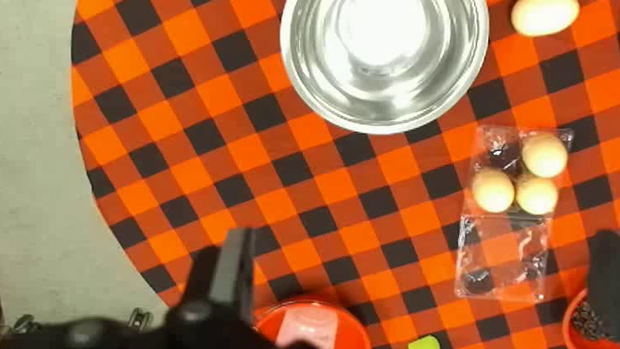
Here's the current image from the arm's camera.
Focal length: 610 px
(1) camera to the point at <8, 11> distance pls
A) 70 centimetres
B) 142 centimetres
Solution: B)
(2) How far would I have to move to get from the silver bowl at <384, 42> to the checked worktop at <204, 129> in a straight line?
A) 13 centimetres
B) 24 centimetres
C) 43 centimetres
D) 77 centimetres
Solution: B)
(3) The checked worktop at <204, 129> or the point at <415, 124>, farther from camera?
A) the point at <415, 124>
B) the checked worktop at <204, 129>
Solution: B)
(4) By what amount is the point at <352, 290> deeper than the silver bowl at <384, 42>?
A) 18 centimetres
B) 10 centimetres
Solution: A)
